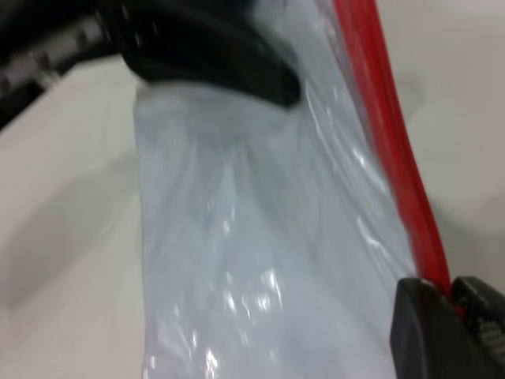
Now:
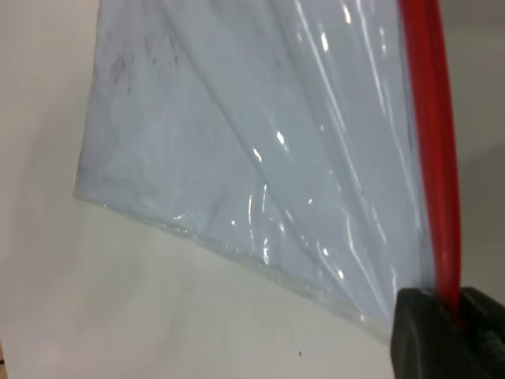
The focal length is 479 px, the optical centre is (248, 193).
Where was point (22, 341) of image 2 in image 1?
out of view
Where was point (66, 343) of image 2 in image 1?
out of view
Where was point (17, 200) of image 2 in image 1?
out of view
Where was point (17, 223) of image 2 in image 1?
out of view
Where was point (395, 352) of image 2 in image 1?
on the gripper
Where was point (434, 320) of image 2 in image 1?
on the gripper
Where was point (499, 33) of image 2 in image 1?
out of view
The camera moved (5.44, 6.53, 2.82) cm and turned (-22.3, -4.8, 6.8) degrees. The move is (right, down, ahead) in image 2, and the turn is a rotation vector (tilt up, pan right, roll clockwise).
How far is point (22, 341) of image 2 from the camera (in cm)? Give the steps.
Match in image 1: out of view, so can't triangulate
Depth by eye ≈ 28.4 cm
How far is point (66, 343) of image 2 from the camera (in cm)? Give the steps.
Match in image 1: out of view, so can't triangulate
Depth by eye ≈ 25.6 cm
